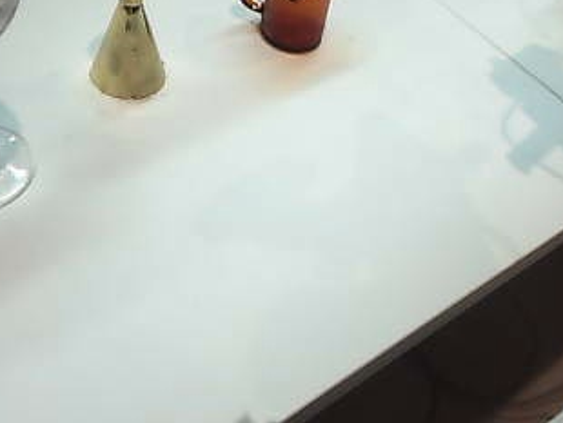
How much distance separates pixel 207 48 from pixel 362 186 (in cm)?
16.9

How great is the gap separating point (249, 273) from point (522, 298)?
877 millimetres

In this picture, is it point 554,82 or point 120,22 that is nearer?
point 120,22

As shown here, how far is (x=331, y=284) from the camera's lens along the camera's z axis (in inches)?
19.80

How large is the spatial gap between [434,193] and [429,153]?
3.8cm

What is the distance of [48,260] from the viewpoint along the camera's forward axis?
48.4 centimetres

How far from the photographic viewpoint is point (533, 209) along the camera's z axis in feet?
1.864

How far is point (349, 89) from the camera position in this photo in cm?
62.0

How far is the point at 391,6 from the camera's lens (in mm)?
699

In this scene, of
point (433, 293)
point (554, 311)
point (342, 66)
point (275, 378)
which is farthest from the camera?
point (554, 311)

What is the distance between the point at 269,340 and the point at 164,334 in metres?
0.058

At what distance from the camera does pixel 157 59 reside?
1.897 ft

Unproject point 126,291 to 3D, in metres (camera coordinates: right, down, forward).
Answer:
(-0.087, 0.045, 0.479)

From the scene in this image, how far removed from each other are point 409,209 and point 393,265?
0.166 feet

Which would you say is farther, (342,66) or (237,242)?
(342,66)

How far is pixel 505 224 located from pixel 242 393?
0.220 meters

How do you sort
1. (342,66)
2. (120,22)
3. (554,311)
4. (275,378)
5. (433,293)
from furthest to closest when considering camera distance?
(554,311) > (342,66) > (120,22) > (433,293) > (275,378)

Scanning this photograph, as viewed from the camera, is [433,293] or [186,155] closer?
[433,293]

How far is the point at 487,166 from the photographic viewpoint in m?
0.590

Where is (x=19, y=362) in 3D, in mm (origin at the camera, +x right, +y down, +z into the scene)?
(-134, 76, 444)

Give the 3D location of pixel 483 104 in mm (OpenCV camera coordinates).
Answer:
(159, -84, 634)

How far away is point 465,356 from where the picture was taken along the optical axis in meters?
1.196

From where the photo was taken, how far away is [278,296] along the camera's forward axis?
1.613 feet
